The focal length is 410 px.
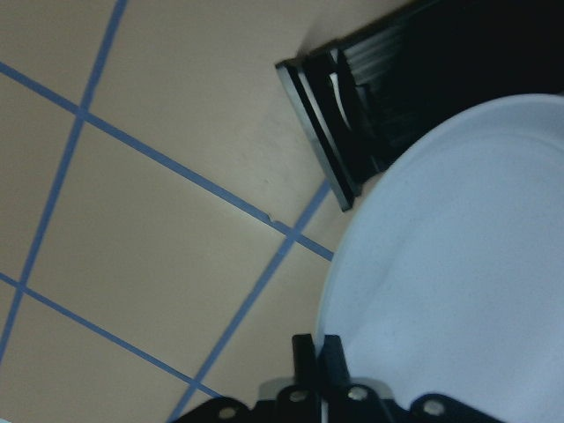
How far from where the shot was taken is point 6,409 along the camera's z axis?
579 millimetres

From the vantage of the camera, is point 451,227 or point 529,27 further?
point 529,27

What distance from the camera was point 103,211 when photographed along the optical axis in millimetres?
429

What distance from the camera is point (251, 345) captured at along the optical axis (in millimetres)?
477

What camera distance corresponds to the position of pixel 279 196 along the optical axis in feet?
1.307

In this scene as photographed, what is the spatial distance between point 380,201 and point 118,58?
30.0 cm

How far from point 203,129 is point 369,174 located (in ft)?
0.524

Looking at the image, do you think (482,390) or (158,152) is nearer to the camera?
(482,390)

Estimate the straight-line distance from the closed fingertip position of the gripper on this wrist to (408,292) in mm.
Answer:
62

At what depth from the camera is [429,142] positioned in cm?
16.5

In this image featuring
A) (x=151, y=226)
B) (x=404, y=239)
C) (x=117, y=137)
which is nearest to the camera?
(x=404, y=239)

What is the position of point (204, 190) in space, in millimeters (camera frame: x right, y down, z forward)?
(-80, -22, 405)

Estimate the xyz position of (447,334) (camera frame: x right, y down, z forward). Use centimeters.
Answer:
(8.3, 6.1, 20.7)

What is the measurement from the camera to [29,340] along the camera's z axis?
51.9cm

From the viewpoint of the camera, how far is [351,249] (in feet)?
0.565

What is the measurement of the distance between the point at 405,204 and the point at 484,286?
0.067m

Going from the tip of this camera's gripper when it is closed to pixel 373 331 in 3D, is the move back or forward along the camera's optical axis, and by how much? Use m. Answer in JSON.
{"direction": "forward", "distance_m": 0.036}

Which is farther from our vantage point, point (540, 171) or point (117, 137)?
point (117, 137)

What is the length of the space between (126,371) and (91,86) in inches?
13.73

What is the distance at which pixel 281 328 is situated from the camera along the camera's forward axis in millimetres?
462

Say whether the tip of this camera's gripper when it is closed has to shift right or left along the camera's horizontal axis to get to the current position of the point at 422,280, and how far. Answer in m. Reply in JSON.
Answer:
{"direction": "right", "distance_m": 0.054}

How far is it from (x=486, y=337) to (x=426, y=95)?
0.679ft

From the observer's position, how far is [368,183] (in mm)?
379

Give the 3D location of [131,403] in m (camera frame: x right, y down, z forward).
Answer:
(-0.202, 0.252, 0.541)

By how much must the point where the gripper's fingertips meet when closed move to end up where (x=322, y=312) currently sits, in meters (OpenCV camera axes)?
(0.003, -0.017, 0.008)

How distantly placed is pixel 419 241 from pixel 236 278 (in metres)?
0.283

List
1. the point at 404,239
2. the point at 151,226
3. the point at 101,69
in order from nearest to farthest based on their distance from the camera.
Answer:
the point at 404,239
the point at 101,69
the point at 151,226
